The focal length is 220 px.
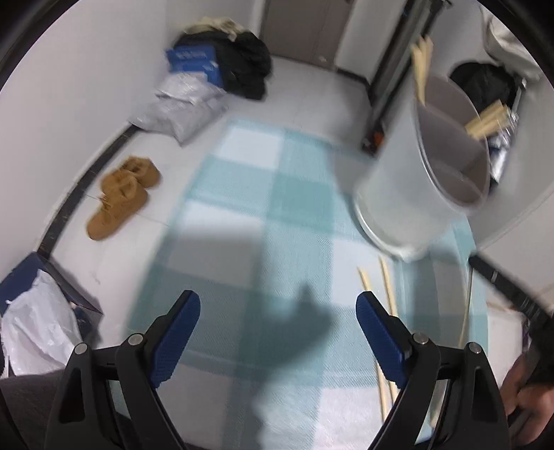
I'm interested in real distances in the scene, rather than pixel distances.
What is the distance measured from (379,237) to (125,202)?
70.3 cm

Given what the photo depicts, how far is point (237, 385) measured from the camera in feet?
0.418

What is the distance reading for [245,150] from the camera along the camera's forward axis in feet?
0.854

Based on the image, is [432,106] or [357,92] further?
[357,92]

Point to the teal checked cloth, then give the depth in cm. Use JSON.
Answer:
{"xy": [249, 216], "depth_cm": 21.0}

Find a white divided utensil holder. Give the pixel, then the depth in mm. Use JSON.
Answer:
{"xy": [415, 195], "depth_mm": 155}

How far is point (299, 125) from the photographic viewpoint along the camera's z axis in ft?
3.549

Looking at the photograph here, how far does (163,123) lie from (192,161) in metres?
0.261

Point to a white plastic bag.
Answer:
[38,325]

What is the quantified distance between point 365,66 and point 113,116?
2299 millimetres

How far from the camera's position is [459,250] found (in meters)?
0.250

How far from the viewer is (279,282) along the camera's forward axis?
0.181 metres

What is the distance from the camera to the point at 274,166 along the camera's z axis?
10.08 inches

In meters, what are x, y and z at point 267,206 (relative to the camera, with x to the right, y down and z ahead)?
(-0.010, -0.019, 0.221)

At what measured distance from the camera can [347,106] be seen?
1378mm

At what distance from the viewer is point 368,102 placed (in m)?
1.565

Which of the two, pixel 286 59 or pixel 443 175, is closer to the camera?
pixel 443 175

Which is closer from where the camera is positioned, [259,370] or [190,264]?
[259,370]

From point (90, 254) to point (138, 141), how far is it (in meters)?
0.582

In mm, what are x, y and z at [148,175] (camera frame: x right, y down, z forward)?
(-452, -180, 656)
